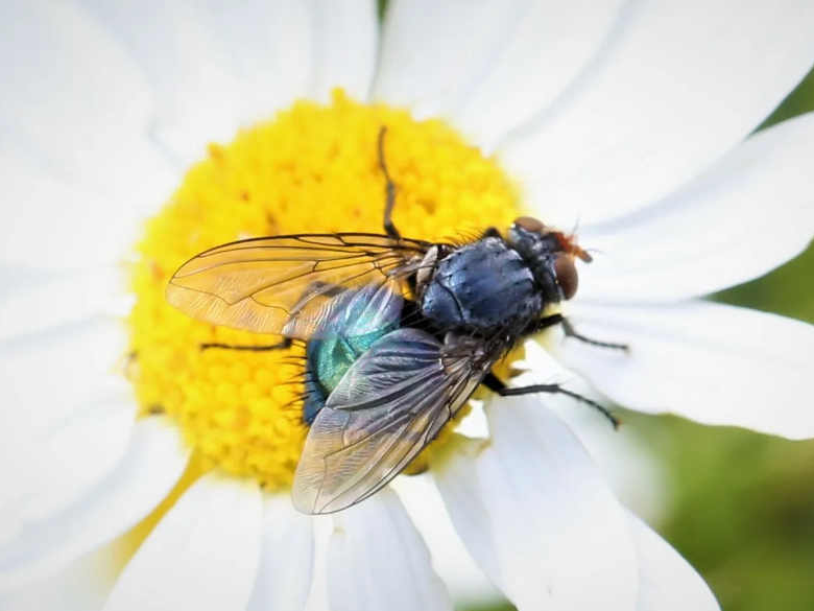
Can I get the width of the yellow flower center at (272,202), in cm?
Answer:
Roughly 1.2 centimeters.
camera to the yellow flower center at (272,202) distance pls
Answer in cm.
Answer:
Maybe 5.9 centimeters.
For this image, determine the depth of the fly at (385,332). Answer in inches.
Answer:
2.2 inches or so.
